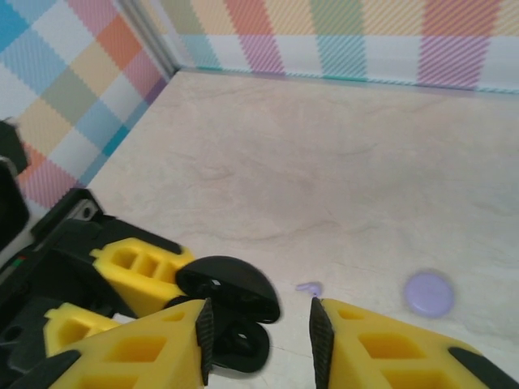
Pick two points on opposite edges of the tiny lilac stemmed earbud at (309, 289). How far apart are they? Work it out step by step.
Real size ≈ 3.5 cm
Endpoints: (296, 289), (322, 289)
Size in the image = 322 - 296 = 26 px
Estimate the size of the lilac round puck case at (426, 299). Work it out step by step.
Real size ≈ 4.9 cm
Endpoints: (420, 313), (439, 275)
Size in the image = √((439 - 420)² + (313 - 275)²) = 42 px
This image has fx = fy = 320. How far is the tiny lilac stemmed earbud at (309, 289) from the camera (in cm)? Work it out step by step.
Distance = focal length × real size / size in the image = 320 × 3.5 / 26 = 43.1 cm
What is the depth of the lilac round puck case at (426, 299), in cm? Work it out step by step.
Distance = focal length × real size / size in the image = 320 × 4.9 / 42 = 37.3 cm
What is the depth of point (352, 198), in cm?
46.4
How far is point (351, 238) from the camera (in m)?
0.432
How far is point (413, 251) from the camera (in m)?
0.397
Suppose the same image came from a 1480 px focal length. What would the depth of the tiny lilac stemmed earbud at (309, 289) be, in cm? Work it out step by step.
Distance = focal length × real size / size in the image = 1480 × 3.5 / 26 = 199.2 cm
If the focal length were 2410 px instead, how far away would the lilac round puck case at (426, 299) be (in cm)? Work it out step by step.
Distance = focal length × real size / size in the image = 2410 × 4.9 / 42 = 281.2 cm
